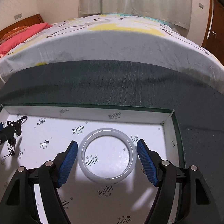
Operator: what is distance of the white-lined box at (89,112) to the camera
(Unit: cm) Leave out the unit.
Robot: 13.6
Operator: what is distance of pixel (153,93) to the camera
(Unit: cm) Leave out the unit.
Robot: 20.2
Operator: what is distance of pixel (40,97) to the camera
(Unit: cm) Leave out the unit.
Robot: 20.0
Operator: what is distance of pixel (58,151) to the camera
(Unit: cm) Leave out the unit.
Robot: 12.2
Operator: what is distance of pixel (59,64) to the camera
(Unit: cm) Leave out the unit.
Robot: 28.2
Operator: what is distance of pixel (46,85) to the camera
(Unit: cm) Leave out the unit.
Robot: 22.4
